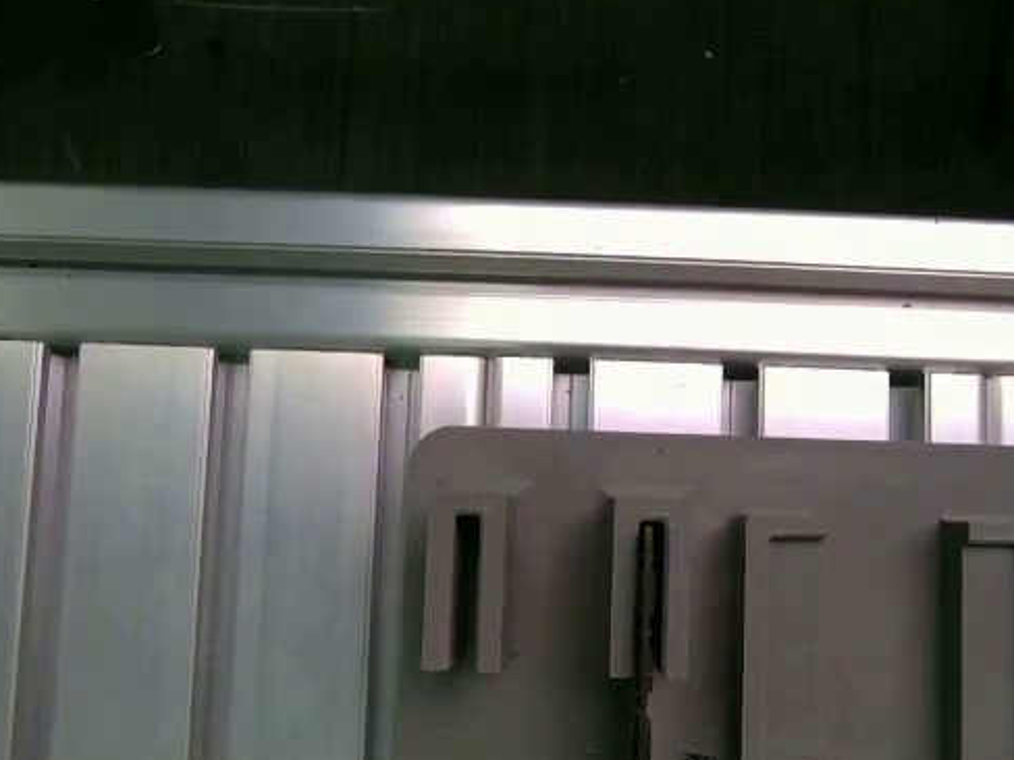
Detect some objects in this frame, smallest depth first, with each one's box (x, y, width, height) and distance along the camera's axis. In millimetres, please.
- dark gray block: [609, 486, 83, 193], 163 mm
- dark gray block: [422, 492, 91, 183], 165 mm

